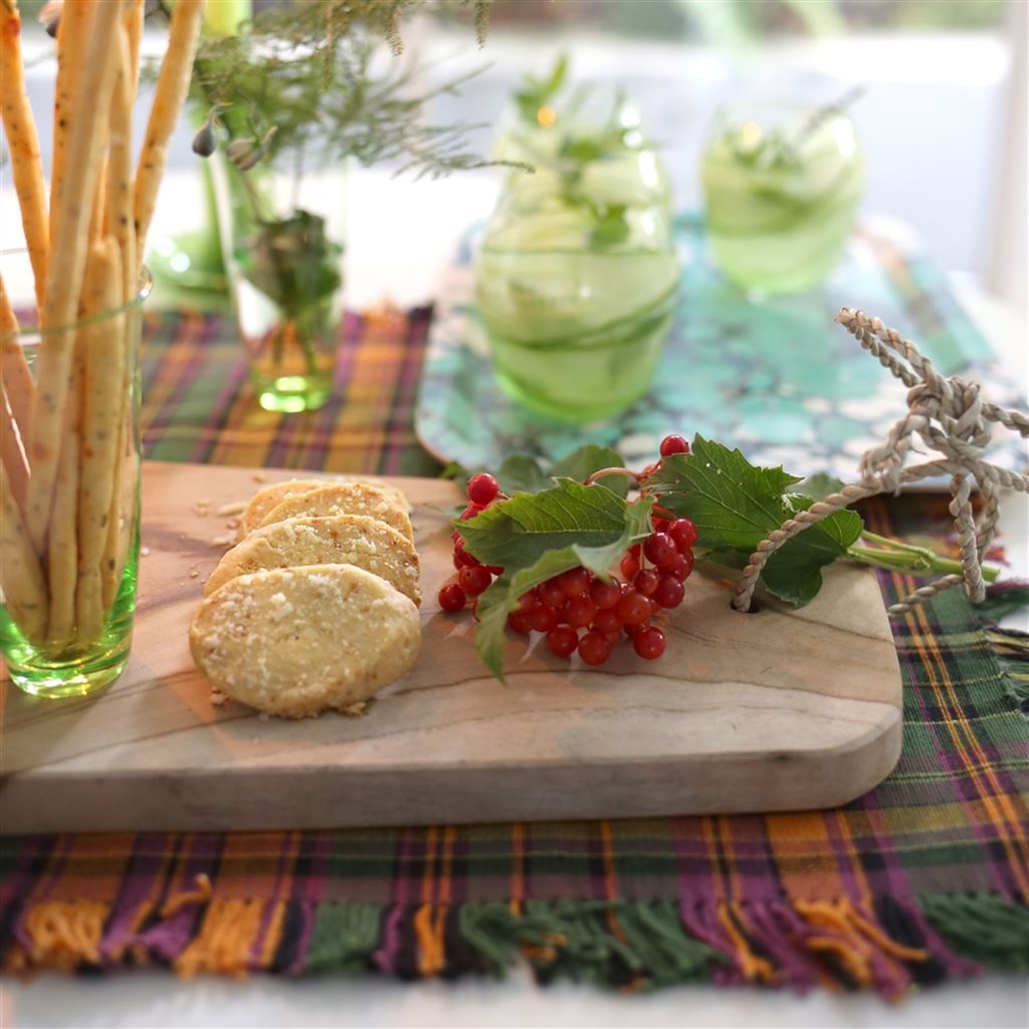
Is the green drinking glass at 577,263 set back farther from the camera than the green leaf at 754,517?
yes

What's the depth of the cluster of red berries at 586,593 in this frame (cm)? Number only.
50.3

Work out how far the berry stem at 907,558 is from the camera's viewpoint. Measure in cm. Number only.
56.2

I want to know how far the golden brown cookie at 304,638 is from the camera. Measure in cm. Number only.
49.3

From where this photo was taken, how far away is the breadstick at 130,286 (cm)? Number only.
47.4

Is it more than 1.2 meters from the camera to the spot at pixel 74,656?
no

